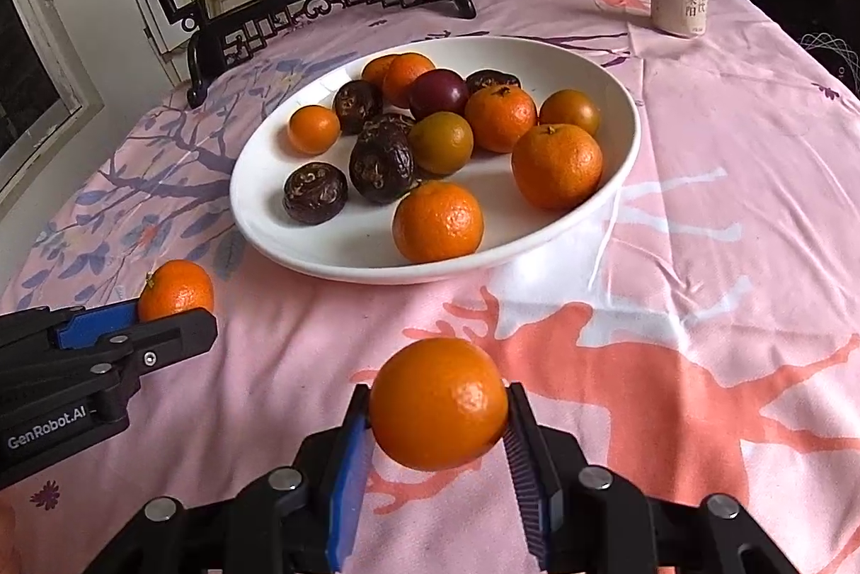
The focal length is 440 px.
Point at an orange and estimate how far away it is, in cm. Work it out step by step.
Location: (438, 397)
Endpoints: (371, 428), (502, 380)
Apparent size = sqrt((502 - 371)**2 + (428 - 380)**2) = 140 px
True size ~ 3.5 cm
Distance from the camera = focal length * true size / apparent size = 440 * 3.5 / 140 = 11.0 cm
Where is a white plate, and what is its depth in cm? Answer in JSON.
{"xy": [351, 247], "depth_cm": 22.3}
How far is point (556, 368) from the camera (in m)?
0.169
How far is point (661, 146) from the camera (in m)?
0.238
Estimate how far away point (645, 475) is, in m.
0.134
